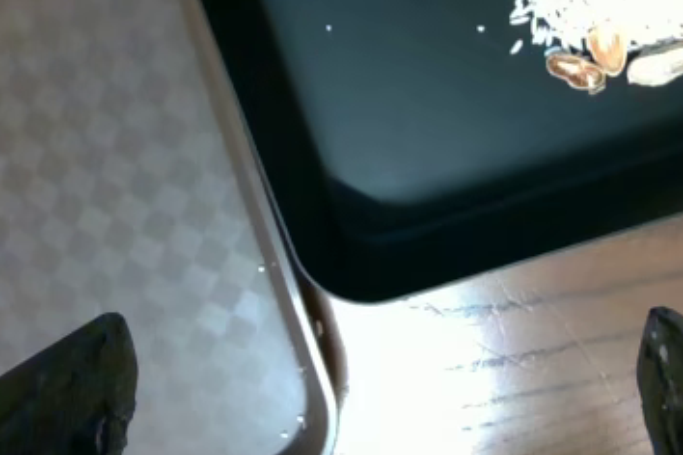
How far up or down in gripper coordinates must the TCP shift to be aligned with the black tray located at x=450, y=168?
Down: 0.039 m
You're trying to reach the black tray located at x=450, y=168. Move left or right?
Right
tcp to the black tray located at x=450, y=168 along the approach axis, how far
Roughly 0.142 m
